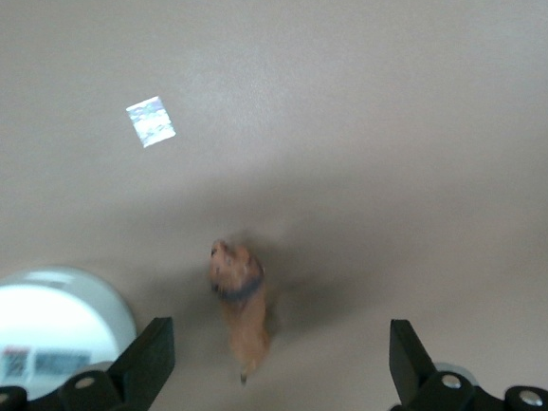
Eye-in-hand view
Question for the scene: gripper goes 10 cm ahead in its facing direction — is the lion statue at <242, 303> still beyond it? No
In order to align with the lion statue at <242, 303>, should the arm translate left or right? Left
